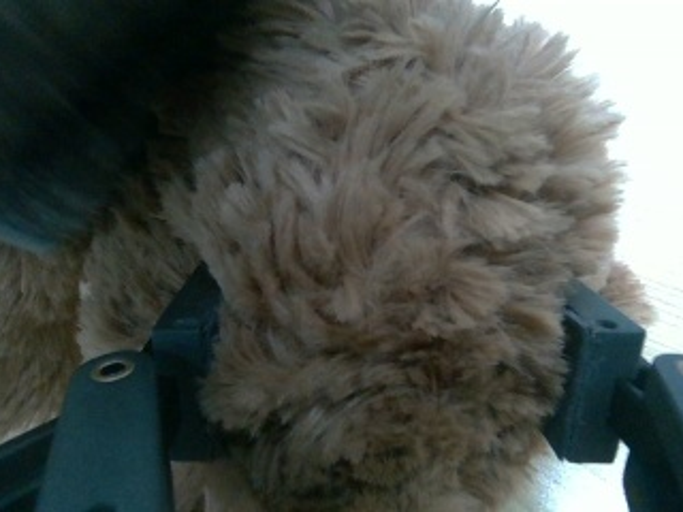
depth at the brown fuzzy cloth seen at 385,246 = 73mm
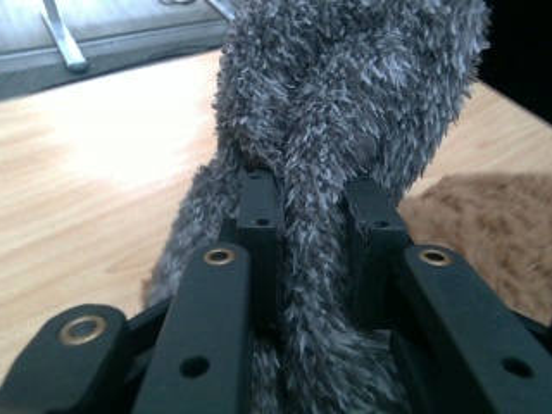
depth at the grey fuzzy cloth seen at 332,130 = 101mm
